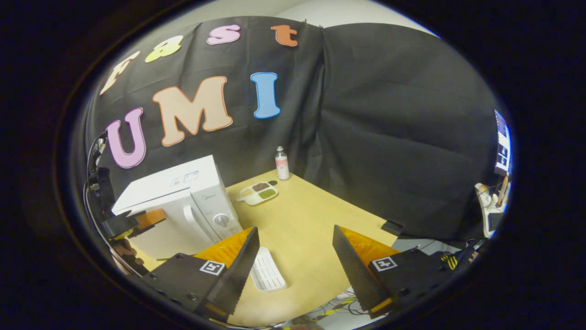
Would you say the microwave seen at (x=169, y=185) sits under 50cm away from the camera?
a: No
b: Yes
b
How far apart are the white ribbed lid seen at (x=268, y=274) and the microwave seen at (x=169, y=185) in real space, point to point?
a: 38.2cm
b: 21.8cm
c: 12.4cm
d: 7.1cm
a
Assess if the white ribbed lid seen at (x=268, y=274) is at a larger distance from the camera than the small bottle seen at (x=281, y=163).
a: Yes
b: No
b
Could you work out the distance between the small bottle seen at (x=281, y=163) and the wooden table seen at (x=306, y=215)?
a: 32.8cm
b: 126.2cm
c: 64.3cm
a
what is distance between the divided food tray seen at (x=257, y=192) and the spot at (x=281, y=200)
a: 58.3cm
b: 12.9cm
c: 123.9cm
d: 27.4cm
b
